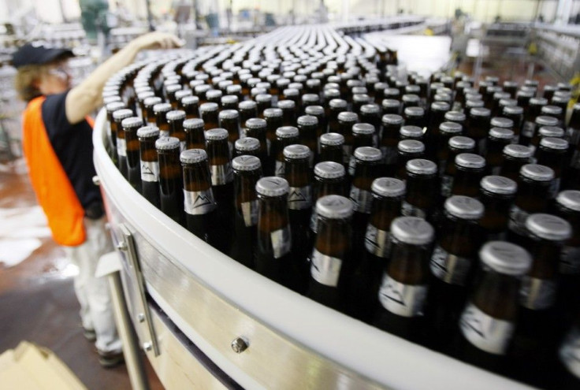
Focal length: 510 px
> Depth reading at the dark blue shirt (m)? Round it. Digits only.
2.0
> Camera-to-orange high-visibility vest range (m)? Round it. Digits only.
2.0
